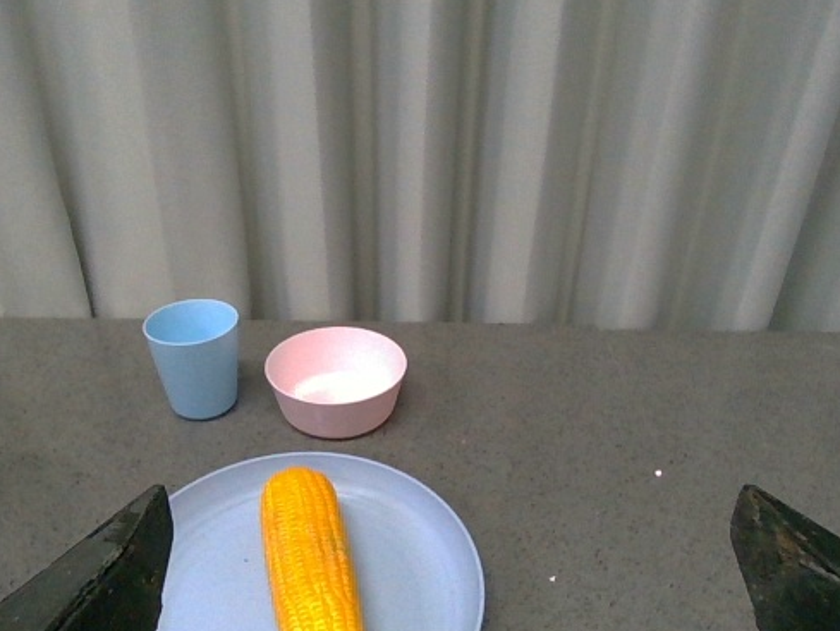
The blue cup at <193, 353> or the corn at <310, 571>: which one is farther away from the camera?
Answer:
The blue cup, I'd say.
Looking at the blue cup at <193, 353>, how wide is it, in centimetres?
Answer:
I'd estimate 6.7 centimetres.
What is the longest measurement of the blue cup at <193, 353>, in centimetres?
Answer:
close to 10.4 centimetres
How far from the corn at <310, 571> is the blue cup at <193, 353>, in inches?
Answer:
Estimated: 8.9 inches.
